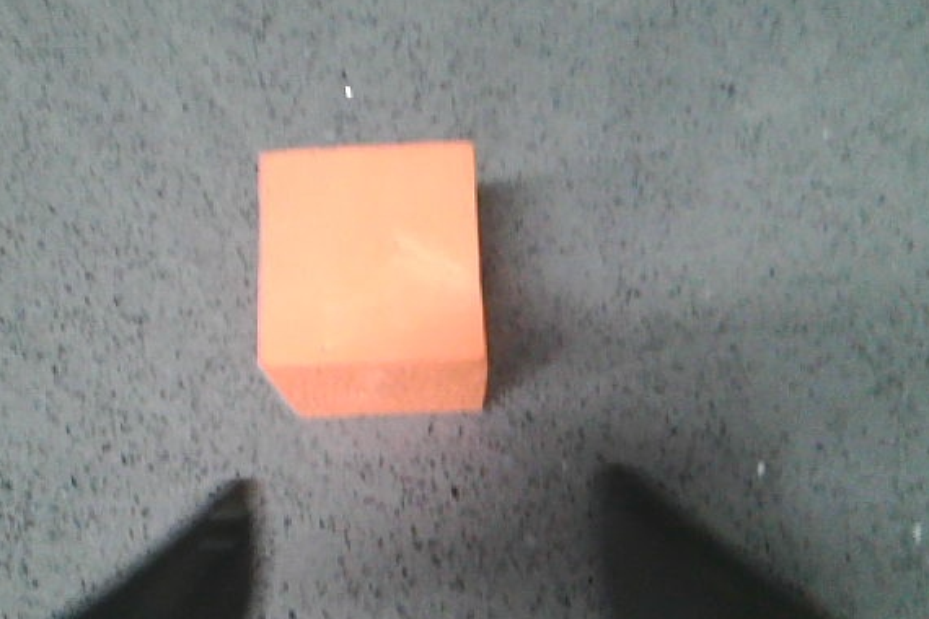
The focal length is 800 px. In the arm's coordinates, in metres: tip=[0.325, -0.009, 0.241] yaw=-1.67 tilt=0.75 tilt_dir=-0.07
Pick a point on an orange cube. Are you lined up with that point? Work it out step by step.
Orange cube: pixel (370, 311)
Spot straight below the gripper: (459, 592)
Error right in the picture ~ -0.020 m
Error up in the picture ~ 0.065 m
Picture right, in the arm's axes = (cos(yaw), sin(yaw)) = (cos(-1.67), sin(-1.67)) = (-0.099, -0.995)
Picture up, in the arm's axes = (-sin(yaw), cos(yaw)) = (0.995, -0.099)
Move = error right * picture right + error up * picture up = -0.020 * (-0.099, -0.995) + 0.065 * (0.995, -0.099) = (0.067, 0.013) m
Goal = tip + move = (0.325, -0.009) + (0.067, 0.013) = (0.392, 0.004) m
Length of the move = sqrt(0.067**2 + 0.013**2) = 0.068 m
Lined up (within 0.02 m)? 0.068 >= 0.02, so no
